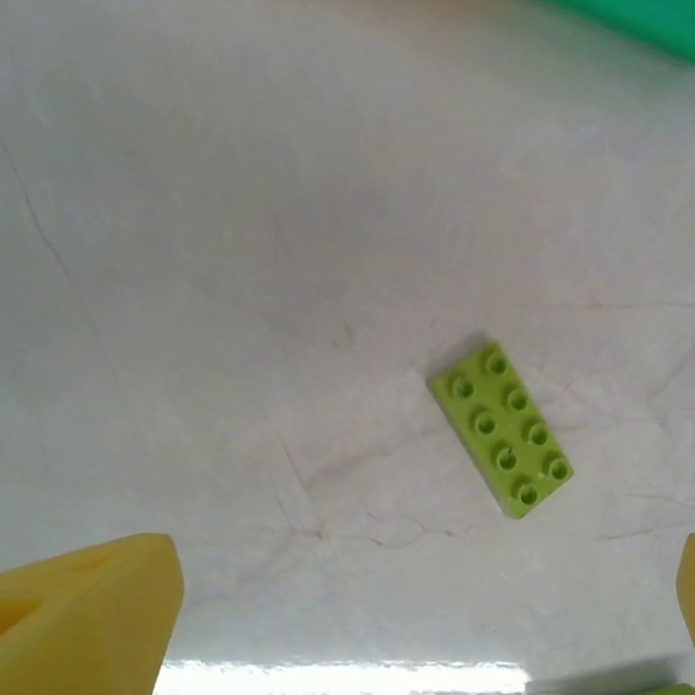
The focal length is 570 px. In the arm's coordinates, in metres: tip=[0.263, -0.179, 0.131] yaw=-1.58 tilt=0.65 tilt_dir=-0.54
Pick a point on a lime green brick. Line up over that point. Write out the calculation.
Lime green brick: at (495, 419)
Going straight down, the gripper lands at: (308, 478)
Gap right in the image ≈ 0.067 m
Gap up in the image ≈ 0.021 m
Image right, in the arm's axes = (cos(yaw), sin(yaw)) = (cos(-1.58), sin(-1.58)) = (-0.009, -1.000)
Image up, in the arm's axes = (-sin(yaw), cos(yaw)) = (1.000, -0.009)
Move = gap right · image right + gap up · image up = 0.067 · (-0.009, -1.000) + 0.021 · (1.000, -0.009) = (0.020, -0.067) m
Goal = tip + move = (0.263, -0.179) + (0.020, -0.067) = (0.283, -0.246) m
Length of the move = √(0.020² + (-0.067)²) = 0.070 m
Lined up before the move (within 0.02 m)? 0.070 ≥ 0.02, so no
